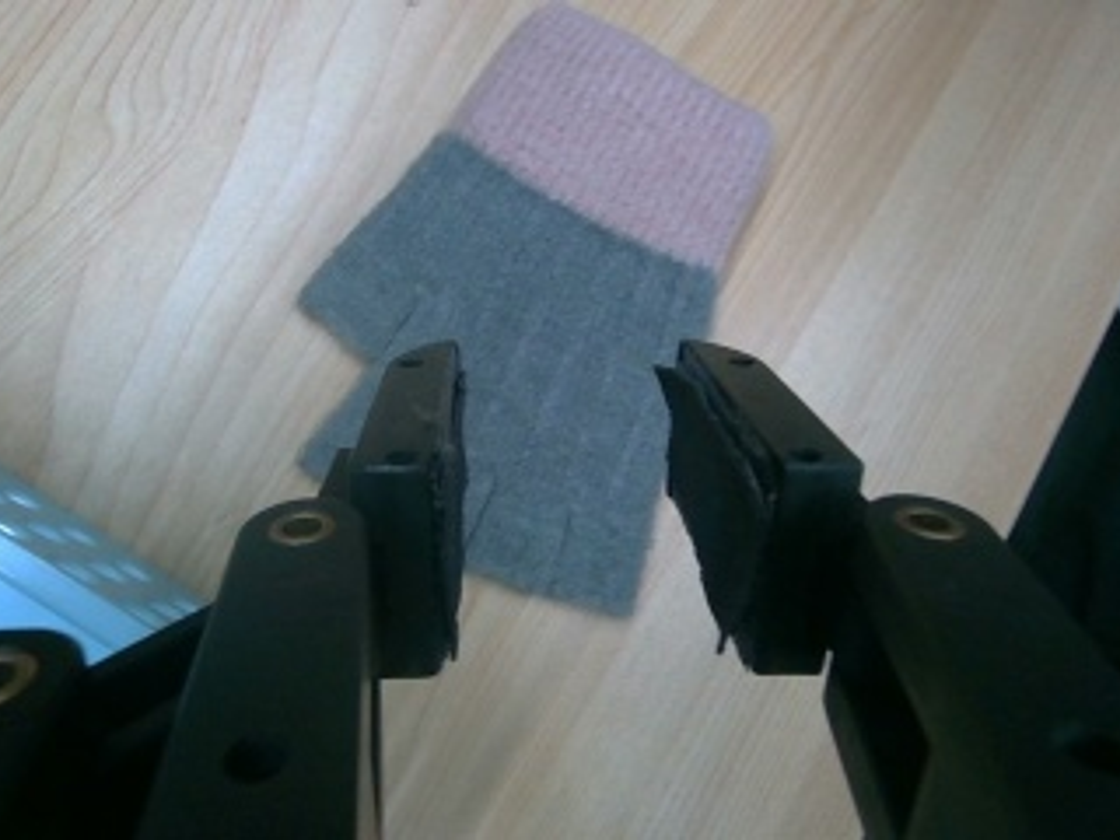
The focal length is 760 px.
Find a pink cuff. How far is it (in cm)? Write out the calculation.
Location: (635, 145)
Edges: (495, 61), (750, 207)
Size in the image = sqrt((750 - 495)^2 + (207 - 61)^2) = 294 px
True size: about 8.6 cm
Depth = focal length * true size / size in the image = 760 * 8.6 / 294 = 22.2 cm
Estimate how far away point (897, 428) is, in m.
0.223
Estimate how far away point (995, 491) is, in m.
0.224
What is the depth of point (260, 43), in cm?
21.8
